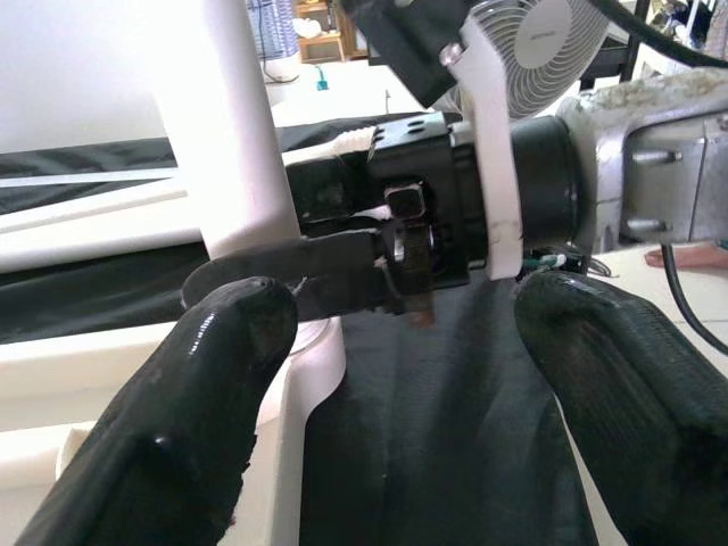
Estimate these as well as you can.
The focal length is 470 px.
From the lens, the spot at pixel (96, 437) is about 0.06 metres away.
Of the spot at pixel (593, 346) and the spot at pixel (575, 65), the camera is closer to the spot at pixel (593, 346).
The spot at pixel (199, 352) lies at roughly 0.07 metres from the camera.
